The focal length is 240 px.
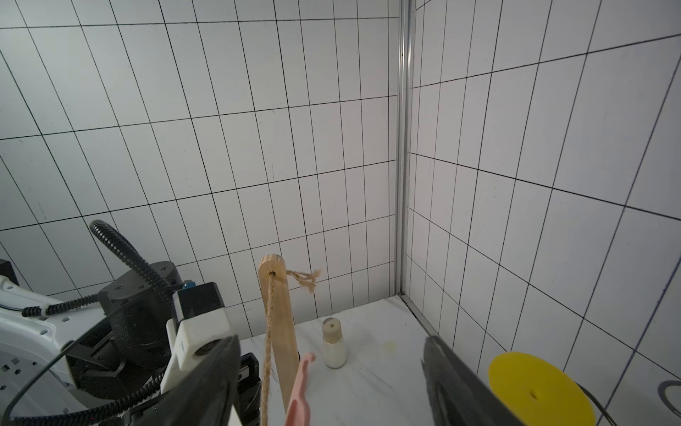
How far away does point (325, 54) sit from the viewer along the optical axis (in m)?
0.582

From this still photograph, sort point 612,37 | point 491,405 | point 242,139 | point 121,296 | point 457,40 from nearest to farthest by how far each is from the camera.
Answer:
point 491,405
point 121,296
point 612,37
point 457,40
point 242,139

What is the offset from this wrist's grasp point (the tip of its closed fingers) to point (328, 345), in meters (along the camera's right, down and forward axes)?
(-0.007, 0.264, 0.510)

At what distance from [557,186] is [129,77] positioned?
792mm

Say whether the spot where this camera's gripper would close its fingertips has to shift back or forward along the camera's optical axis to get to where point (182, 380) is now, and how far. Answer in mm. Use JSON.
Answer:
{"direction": "back", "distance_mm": 27}

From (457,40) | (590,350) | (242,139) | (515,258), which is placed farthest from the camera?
(242,139)

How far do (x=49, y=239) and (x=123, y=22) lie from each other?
473 millimetres

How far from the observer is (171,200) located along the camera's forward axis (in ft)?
1.924

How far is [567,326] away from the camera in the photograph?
361 mm

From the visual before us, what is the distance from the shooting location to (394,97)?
66.3cm

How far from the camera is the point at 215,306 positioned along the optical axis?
0.169 metres

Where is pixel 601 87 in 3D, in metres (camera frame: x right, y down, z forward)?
(0.322, -0.139, 0.282)

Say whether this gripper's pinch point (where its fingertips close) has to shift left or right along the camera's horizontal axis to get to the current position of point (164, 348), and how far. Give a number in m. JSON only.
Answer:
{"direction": "left", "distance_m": 0.160}

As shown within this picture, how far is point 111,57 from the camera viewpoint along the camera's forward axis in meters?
0.474

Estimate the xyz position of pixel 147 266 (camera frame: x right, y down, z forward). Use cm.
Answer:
(-15.4, 4.2, 19.9)

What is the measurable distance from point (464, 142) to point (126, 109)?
71.8 cm

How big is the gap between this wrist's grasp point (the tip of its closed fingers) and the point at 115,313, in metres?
0.230

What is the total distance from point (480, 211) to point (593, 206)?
0.181 m

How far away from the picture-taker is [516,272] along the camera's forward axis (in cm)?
42.8

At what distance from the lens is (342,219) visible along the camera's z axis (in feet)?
2.423

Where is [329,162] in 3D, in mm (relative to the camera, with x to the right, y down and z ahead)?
(-5, -132, 670)

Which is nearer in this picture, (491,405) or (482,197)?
(491,405)

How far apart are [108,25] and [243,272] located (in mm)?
583

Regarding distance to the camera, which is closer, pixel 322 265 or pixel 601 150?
pixel 601 150

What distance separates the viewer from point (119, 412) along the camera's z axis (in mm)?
204

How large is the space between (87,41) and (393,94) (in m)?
0.674

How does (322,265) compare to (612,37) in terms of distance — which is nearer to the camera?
(612,37)
